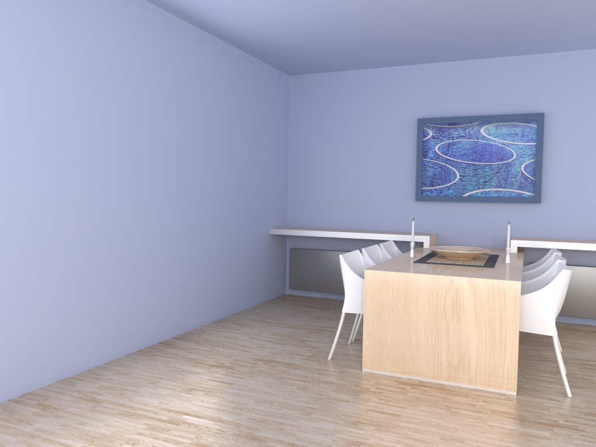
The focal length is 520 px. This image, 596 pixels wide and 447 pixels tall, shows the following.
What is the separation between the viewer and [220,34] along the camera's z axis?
15.5 feet

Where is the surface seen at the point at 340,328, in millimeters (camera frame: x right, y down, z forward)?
(319, 783, 3849)

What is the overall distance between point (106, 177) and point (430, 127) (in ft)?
11.4

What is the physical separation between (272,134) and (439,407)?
379 cm

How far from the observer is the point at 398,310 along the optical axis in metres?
3.51

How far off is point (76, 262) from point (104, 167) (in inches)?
27.3

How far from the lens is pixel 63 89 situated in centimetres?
329

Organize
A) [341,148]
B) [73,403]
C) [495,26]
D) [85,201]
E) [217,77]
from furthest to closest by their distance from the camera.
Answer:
[341,148], [217,77], [495,26], [85,201], [73,403]

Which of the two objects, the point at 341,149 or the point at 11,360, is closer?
the point at 11,360

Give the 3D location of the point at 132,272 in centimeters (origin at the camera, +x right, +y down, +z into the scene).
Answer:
(-126, 37, 393)

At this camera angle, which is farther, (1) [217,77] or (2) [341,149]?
(2) [341,149]

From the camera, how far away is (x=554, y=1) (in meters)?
3.83

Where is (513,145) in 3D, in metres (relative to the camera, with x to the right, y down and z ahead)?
(2.20, -0.80, 5.26)

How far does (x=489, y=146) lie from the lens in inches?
211

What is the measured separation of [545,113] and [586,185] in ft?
2.69

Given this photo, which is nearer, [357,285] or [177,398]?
[177,398]

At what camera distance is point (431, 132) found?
5.59 meters

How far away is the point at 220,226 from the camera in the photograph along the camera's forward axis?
503 centimetres

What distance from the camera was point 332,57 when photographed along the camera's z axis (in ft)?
17.9

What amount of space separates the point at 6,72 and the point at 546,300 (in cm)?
352

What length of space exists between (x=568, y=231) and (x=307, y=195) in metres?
2.85

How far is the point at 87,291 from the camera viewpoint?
353 cm

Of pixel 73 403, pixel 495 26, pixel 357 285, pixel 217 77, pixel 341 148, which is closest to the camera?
pixel 73 403
